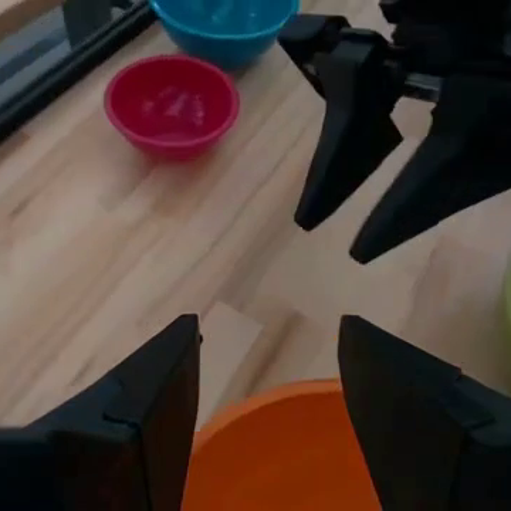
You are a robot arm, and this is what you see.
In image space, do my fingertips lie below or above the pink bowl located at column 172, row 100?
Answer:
Below.
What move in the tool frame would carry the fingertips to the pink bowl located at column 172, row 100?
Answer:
2.9 inches left, 2.0 inches up, 14.7 inches forward.
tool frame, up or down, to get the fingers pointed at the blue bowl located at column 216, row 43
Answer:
Up.
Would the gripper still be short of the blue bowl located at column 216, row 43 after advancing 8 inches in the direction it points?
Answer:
Yep.
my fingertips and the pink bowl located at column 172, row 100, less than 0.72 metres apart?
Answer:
Yep.
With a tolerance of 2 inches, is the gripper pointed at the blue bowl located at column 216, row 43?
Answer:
Nope.
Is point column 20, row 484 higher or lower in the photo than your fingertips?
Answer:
Lower.
